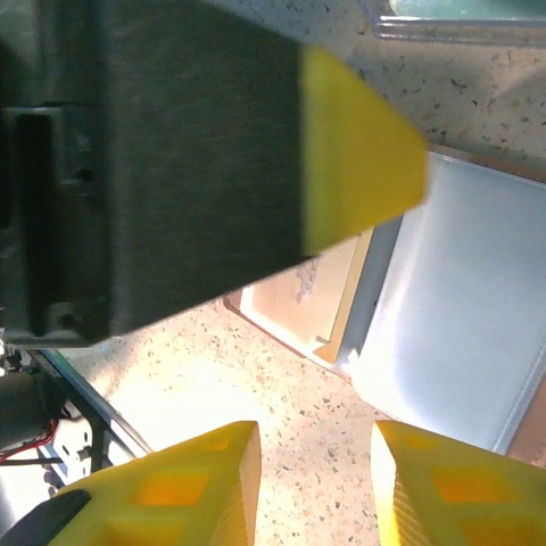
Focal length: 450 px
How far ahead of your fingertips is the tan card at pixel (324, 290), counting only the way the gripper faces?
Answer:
Looks like 9.6 centimetres.
